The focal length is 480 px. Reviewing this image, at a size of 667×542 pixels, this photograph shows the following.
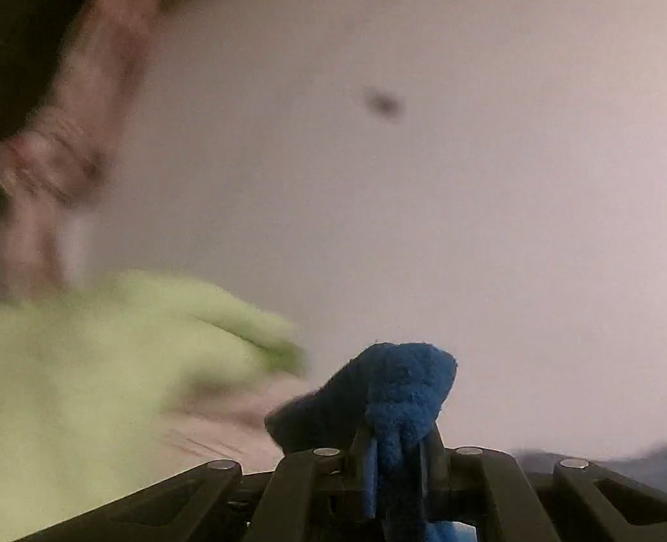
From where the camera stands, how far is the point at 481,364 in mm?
644

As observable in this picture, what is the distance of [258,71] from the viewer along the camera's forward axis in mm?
881

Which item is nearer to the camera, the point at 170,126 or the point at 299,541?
the point at 299,541

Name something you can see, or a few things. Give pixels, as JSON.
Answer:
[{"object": "blue fleece", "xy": [403, 387]}]

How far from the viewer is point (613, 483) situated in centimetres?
7.4

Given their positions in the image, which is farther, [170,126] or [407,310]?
[170,126]

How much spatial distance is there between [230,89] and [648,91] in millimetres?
762

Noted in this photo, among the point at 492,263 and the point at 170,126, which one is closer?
the point at 492,263

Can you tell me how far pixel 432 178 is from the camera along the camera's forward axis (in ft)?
2.349

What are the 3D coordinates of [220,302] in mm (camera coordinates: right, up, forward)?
(-126, -33, 523)

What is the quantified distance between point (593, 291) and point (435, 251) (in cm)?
23.8

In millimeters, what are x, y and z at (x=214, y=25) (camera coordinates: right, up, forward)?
(-282, 554, 960)

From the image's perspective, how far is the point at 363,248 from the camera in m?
0.737

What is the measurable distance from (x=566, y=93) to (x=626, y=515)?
0.749 metres

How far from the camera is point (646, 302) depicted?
0.571 m

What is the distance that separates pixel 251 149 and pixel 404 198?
30.8cm

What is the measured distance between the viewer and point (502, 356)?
25.01 inches

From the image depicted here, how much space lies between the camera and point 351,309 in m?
0.726
